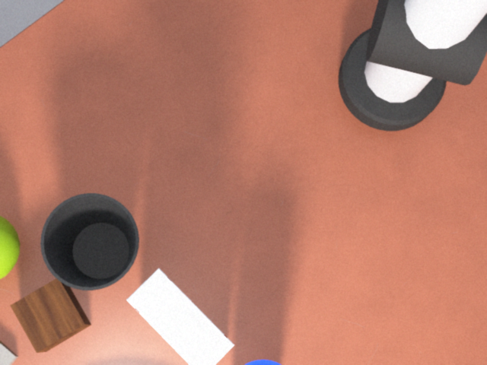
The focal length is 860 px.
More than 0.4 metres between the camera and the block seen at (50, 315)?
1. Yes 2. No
1
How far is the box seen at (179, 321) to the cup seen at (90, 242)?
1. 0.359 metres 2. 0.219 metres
2
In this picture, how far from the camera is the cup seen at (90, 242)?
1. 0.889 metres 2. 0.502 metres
1
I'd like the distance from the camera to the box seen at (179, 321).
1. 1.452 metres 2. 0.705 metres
2
